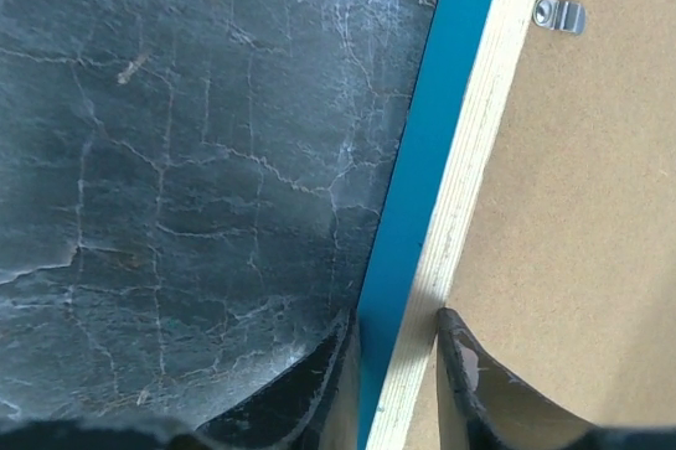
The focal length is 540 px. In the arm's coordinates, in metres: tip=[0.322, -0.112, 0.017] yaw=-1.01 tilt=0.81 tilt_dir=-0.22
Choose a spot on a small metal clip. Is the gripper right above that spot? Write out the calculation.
Small metal clip: pixel (560, 15)
Going straight down, the gripper lands at: (398, 322)
Gap right in the picture ≈ 0.056 m
Gap up in the picture ≈ 0.081 m
Picture right, in the arm's axes = (cos(yaw), sin(yaw)) = (cos(-1.01), sin(-1.01)) = (0.532, -0.847)
Picture up, in the arm's axes = (-sin(yaw), cos(yaw)) = (0.847, 0.532)
Move = gap right · picture right + gap up · picture up = 0.056 · (0.532, -0.847) + 0.081 · (0.847, 0.532) = (0.098, -0.004) m
Goal = tip + move = (0.322, -0.112) + (0.098, -0.004) = (0.420, -0.116) m
Distance to move = √(0.098² + (-0.004)²) = 0.098 m
Lined up (within 0.02 m)? 0.098 ≥ 0.02, so no
